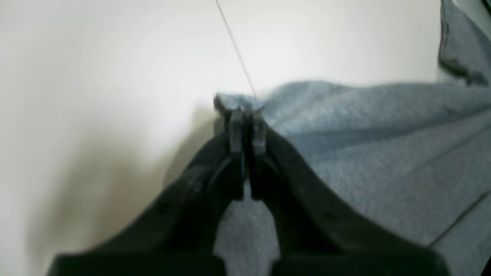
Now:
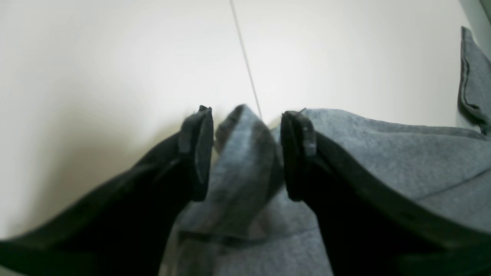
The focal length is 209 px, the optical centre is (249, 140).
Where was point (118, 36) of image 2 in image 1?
[148, 39]
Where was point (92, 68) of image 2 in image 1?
[133, 65]
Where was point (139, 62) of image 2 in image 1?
[165, 57]
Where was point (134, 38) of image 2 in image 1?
[159, 39]
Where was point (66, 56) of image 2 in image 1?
[114, 58]
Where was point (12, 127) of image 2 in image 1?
[85, 112]
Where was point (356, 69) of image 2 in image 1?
[341, 44]
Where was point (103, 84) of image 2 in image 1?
[142, 75]
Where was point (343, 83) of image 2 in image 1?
[330, 56]
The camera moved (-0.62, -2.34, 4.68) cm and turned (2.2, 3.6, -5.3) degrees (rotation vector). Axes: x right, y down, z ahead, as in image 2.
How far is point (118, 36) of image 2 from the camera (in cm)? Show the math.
Match in image 1: (148, 39)
Lens distortion: small
Corrected for the turn = (148, 39) rotated by (-2.2, -3.6, 5.3) degrees = (143, 36)
Parallax in x = 143 - 118 = 25 px
Pixels from centre = 143 - 249 = -106 px
Depth = (focal length · move right - pixels from centre · move ahead) / parallax = (209 · (-0.62) - (-106) · 4.68) / 25 = (-129.58 - (-496.08)) / 25 = 366.5 / 25 = 14.7 cm
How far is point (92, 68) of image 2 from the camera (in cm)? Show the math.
Match in image 1: (133, 65)
Lens distortion: small
Corrected for the turn = (133, 65) rotated by (-2.2, -3.6, 5.3) degrees = (124, 60)
Parallax in x = 124 - 92 = 32 px
Pixels from centre = 124 - 249 = -125 px
Depth = (focal length · move right - pixels from centre · move ahead) / parallax = (209 · (-0.62) - (-125) · 4.68) / 32 = (-129.58 - (-585)) / 32 = 455.42 / 32 = 14.2 cm
